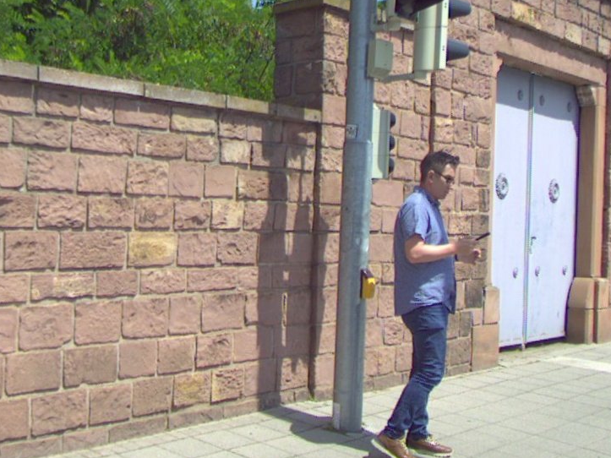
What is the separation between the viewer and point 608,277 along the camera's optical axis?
34.4 feet

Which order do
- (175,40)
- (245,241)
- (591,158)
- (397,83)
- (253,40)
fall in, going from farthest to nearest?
(591,158), (175,40), (253,40), (397,83), (245,241)

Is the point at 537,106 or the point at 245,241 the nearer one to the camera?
the point at 245,241

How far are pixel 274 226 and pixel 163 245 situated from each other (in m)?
1.07

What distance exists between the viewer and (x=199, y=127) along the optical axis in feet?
17.9

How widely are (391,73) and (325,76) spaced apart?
630mm

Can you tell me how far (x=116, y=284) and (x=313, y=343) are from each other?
1971mm

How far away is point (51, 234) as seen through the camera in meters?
4.55

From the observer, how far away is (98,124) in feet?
15.7

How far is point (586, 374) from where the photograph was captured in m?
8.20

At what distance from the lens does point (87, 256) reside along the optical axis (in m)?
4.76

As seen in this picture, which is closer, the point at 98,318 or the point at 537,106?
the point at 98,318

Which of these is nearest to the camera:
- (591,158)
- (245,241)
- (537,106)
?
(245,241)

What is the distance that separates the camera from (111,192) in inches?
193

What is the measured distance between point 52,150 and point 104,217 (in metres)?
0.51

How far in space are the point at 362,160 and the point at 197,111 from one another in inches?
44.4

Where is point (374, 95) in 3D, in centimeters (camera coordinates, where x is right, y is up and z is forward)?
(52, 102, 689)

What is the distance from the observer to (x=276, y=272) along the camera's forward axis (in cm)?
611

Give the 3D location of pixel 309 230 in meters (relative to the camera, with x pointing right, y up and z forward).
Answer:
(0.01, -0.01, 6.38)

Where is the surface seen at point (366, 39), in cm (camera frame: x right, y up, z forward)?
(37, 119, 562)

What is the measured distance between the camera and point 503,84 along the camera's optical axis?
358 inches

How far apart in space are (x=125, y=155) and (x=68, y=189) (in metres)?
0.46

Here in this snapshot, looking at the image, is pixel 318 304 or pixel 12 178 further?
pixel 318 304
